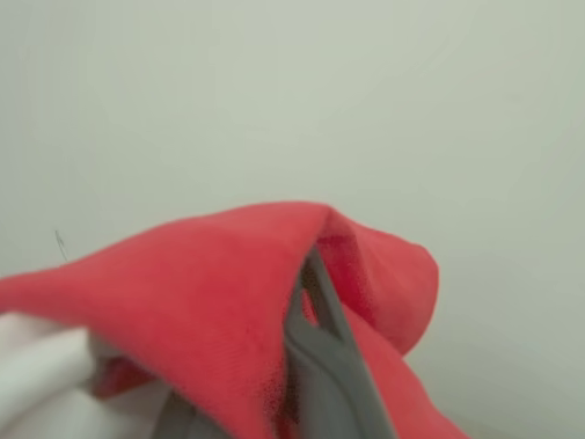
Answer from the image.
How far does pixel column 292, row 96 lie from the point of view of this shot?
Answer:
Pixel column 292, row 96 sits about 26.3 inches away.
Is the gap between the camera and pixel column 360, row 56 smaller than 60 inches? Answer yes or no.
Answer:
Yes
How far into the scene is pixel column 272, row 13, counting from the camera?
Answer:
Depth: 25.2 inches.
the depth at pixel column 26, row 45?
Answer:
Close to 29.0 inches.
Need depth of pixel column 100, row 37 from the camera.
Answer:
Somewhere near 27.8 inches.
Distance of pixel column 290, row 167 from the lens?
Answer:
I'd estimate 27.5 inches.
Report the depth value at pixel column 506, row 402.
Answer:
Around 28.7 inches.
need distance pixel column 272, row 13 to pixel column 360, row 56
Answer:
Around 4.3 inches.
